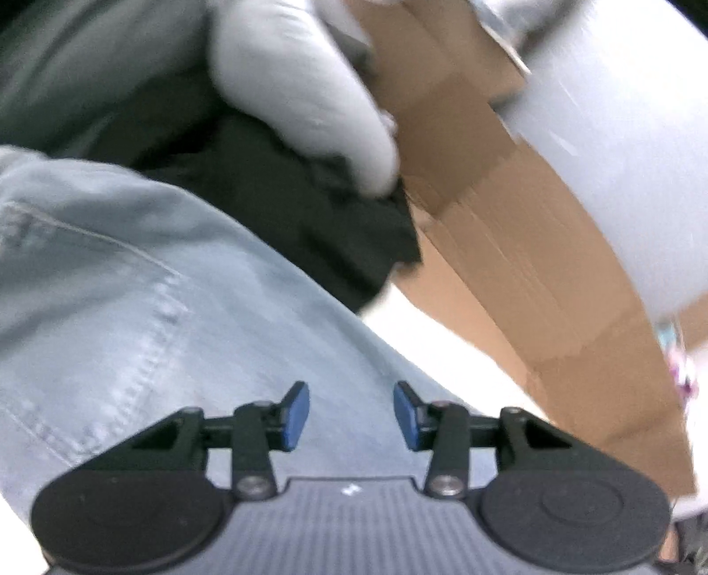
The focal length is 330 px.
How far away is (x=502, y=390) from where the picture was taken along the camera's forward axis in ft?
1.260

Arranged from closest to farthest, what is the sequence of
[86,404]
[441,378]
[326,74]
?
[86,404], [326,74], [441,378]

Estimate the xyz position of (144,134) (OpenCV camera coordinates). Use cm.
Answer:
(-17.0, -13.7, 20.1)

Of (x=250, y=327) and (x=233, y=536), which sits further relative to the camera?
(x=250, y=327)

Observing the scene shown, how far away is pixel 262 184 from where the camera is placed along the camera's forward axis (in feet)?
0.774

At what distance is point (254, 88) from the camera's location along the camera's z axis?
0.214 meters

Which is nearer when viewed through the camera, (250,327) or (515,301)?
(250,327)

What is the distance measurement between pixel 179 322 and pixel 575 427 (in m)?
0.603

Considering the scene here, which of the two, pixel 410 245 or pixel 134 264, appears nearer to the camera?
pixel 134 264

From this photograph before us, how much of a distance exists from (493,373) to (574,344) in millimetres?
158

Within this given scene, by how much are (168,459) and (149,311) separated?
16.9cm

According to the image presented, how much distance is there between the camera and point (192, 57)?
0.196m

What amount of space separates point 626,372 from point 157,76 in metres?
0.677

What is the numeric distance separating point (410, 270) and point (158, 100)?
0.356m

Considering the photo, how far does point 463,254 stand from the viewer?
1.558 ft

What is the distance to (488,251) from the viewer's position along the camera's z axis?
17.63 inches

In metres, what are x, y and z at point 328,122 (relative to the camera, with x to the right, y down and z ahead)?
(-0.021, -0.145, 0.236)

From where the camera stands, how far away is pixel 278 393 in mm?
223

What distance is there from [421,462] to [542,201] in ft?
1.151

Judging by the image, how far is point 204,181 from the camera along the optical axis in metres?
0.224

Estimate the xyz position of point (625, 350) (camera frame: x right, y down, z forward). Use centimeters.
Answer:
(40.2, 7.0, 36.0)

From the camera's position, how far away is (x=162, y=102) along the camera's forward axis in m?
0.199

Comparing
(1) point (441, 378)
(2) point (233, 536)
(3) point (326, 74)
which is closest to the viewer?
(2) point (233, 536)
